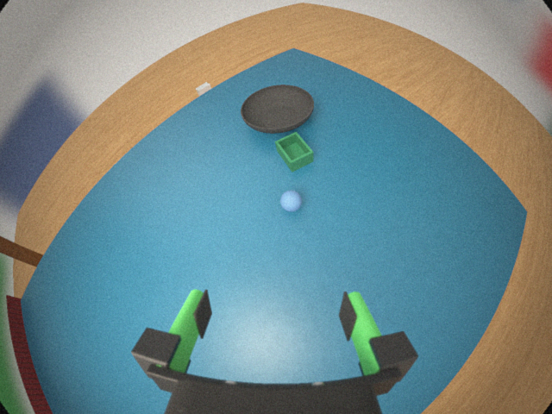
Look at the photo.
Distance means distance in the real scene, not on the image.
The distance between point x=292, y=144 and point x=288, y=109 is 5.4 inches.
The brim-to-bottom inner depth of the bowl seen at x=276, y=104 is 1.7 inches.
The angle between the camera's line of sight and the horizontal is 64 degrees.
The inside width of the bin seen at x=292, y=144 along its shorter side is 1.9 inches.
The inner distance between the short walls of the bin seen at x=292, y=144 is 2.5 inches.
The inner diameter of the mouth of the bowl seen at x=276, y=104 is 7.5 inches.
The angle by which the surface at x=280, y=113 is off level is 0 degrees.
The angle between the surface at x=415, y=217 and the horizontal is 0 degrees.
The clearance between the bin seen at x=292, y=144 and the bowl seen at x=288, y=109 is 0.5 inches.
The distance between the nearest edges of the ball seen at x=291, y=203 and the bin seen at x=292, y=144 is 2.4 inches.
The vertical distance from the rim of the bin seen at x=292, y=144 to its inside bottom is 1.2 inches.
